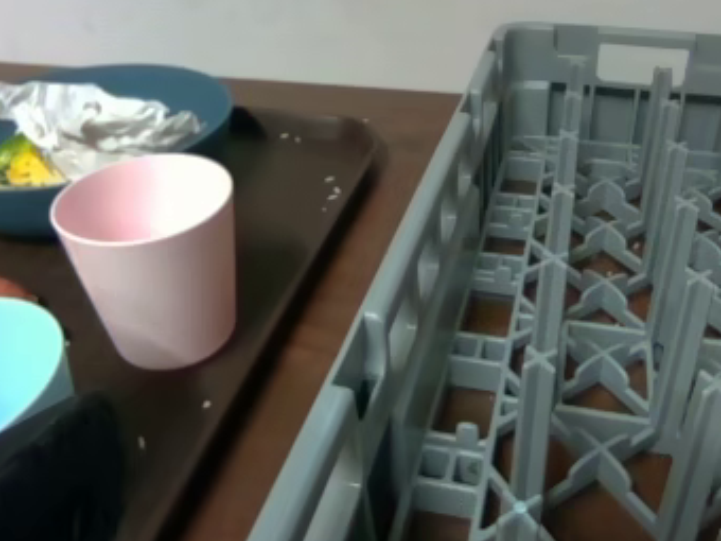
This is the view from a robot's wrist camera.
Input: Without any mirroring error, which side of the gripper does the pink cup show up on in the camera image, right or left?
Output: Left
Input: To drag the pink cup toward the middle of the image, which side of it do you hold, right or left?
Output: Right
